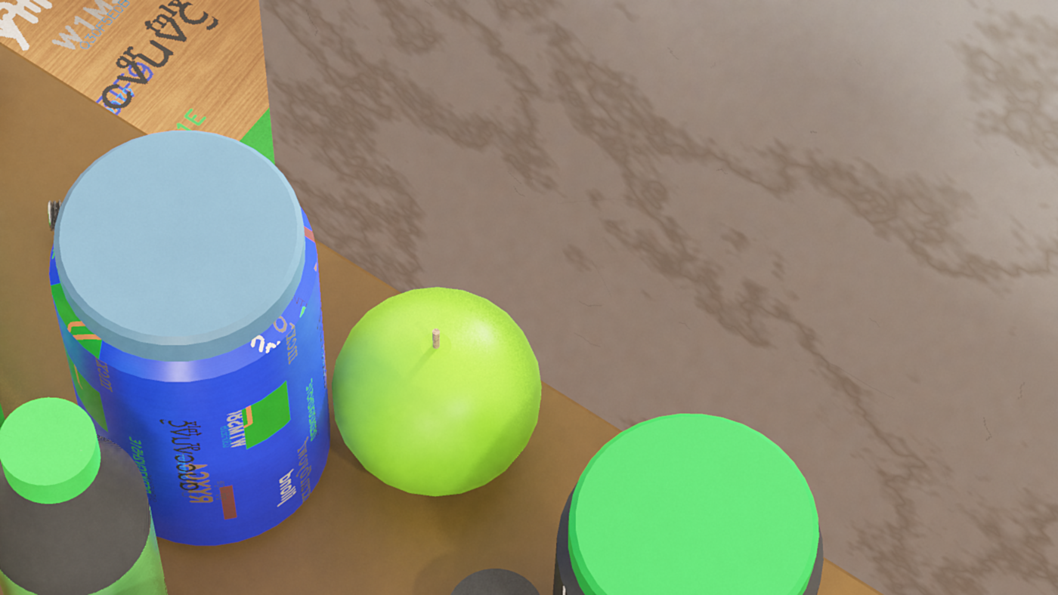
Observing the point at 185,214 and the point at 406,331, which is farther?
the point at 406,331

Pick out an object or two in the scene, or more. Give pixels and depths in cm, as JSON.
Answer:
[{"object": "jar", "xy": [196, 330], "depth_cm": 94.1}]

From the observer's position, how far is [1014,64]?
119.9cm

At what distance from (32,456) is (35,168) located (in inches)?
9.65

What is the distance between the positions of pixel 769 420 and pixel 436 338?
0.562 meters

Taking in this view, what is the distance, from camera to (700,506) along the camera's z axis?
96.7 centimetres

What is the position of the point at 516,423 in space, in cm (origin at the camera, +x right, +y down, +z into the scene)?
(-0.4, 4.4, 104.3)

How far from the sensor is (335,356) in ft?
3.636

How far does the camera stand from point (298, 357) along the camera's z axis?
3.233ft

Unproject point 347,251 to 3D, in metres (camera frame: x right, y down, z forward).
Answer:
(-0.104, -0.027, 1.725)

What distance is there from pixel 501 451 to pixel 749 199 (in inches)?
15.42

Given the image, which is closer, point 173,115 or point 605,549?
point 605,549

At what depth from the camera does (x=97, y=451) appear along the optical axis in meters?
0.931

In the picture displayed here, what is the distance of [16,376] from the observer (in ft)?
3.613

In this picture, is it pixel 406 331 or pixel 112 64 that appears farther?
pixel 112 64

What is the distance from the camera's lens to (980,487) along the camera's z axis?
148.1cm

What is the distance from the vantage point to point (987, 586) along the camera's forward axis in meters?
1.557

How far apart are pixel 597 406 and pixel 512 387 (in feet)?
2.105
